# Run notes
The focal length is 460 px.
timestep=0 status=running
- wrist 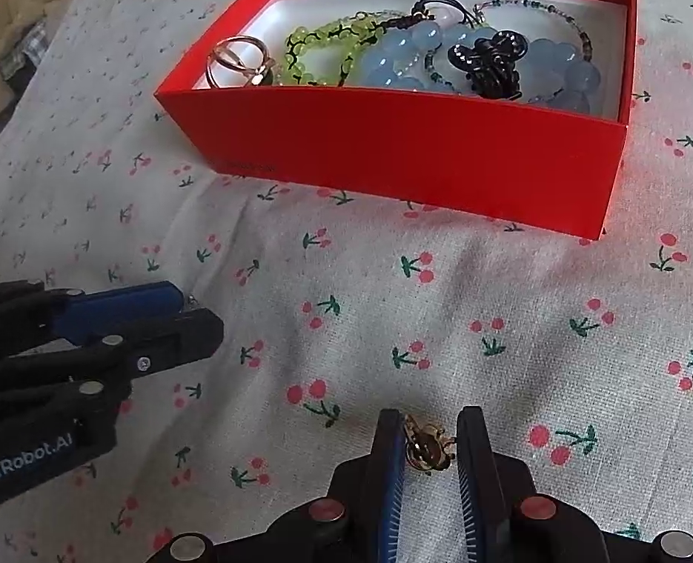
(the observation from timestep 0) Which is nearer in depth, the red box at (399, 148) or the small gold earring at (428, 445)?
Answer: small gold earring
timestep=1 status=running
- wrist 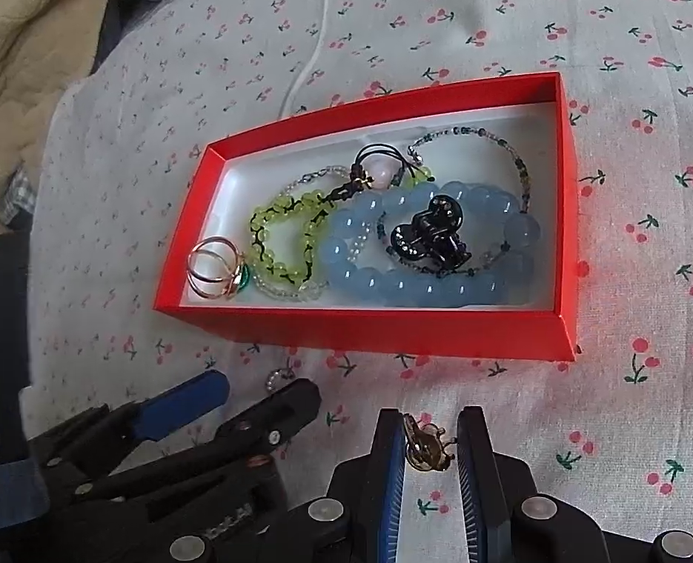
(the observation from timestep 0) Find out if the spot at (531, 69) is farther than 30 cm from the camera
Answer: no
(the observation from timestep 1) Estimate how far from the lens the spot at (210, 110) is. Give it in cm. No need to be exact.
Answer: 35
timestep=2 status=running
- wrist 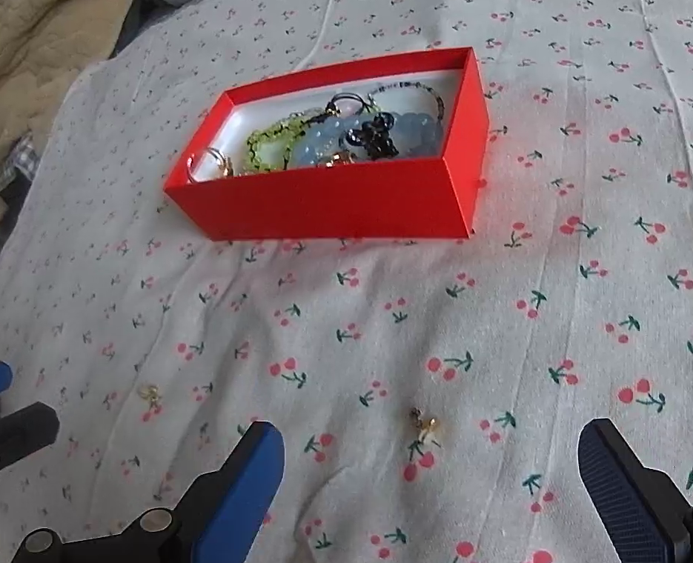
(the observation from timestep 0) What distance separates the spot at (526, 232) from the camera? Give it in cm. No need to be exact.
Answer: 15
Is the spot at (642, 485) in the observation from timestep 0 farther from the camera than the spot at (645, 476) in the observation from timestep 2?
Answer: yes
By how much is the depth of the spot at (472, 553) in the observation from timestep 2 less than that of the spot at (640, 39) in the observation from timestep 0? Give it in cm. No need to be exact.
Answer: 3
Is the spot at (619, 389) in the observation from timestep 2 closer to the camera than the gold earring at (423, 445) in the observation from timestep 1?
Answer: no
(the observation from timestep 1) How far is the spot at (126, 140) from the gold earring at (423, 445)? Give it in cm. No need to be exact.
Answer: 45
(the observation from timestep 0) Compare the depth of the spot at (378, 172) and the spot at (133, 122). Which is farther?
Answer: spot at (133, 122)
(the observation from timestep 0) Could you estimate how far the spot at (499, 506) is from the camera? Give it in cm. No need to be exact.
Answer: 7
